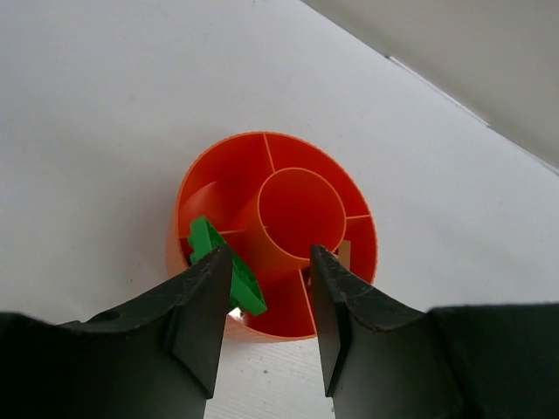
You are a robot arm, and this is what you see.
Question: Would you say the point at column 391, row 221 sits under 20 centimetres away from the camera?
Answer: nope

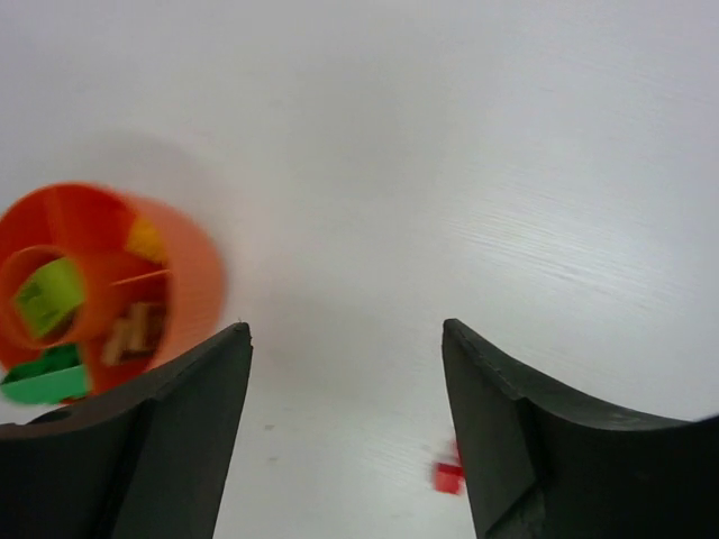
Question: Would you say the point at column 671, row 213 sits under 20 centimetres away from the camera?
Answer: nope

